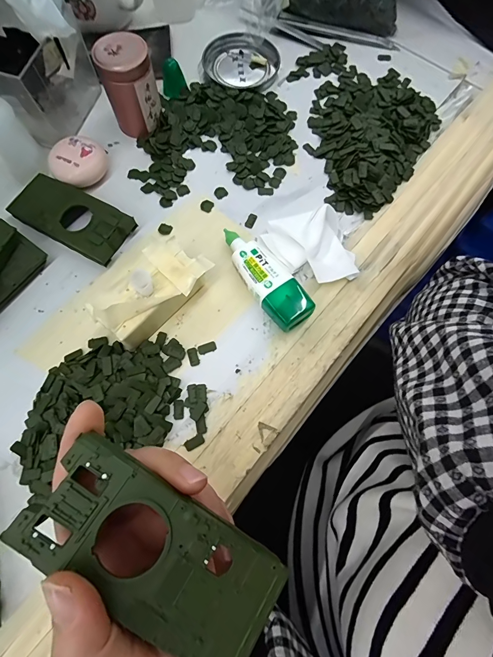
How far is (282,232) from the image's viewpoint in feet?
0.927

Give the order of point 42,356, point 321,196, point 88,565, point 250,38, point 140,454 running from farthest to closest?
point 250,38 → point 321,196 → point 42,356 → point 140,454 → point 88,565

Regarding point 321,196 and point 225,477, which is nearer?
point 225,477

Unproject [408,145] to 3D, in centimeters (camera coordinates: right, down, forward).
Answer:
(15.3, -17.4, 31.3)

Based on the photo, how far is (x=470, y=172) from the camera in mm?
307

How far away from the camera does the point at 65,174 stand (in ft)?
0.935

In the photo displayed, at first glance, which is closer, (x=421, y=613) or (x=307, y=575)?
(x=421, y=613)

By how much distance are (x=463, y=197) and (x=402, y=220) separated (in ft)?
0.235

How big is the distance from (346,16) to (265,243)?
0.285m

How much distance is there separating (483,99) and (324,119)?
170 mm

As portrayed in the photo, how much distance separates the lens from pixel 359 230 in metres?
0.291

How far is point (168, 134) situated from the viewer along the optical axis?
312mm

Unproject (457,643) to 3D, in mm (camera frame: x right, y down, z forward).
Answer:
(99, 148, 155)

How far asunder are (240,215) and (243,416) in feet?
0.575

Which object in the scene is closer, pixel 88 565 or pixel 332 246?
pixel 88 565

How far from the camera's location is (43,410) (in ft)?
0.771

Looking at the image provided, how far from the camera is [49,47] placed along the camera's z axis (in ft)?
0.873

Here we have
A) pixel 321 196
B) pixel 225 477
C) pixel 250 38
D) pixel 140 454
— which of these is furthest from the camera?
pixel 250 38

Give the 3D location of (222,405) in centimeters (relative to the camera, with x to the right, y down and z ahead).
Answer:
(-1.8, 5.7, 24.7)

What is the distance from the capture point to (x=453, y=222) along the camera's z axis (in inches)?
11.86

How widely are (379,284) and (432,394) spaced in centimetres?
14.1

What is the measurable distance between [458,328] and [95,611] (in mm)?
195

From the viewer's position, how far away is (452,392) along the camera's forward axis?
0.491 feet
